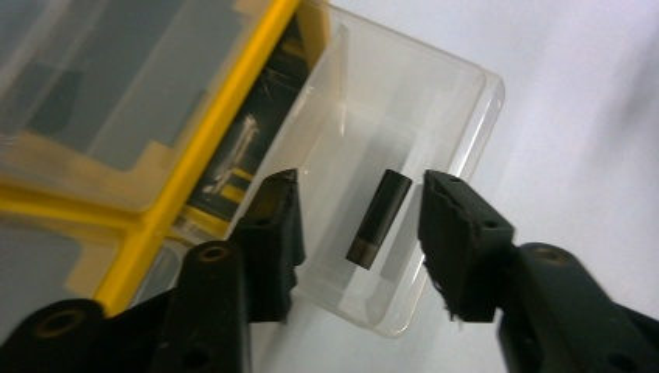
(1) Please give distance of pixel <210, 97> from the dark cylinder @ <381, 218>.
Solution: 116 millimetres
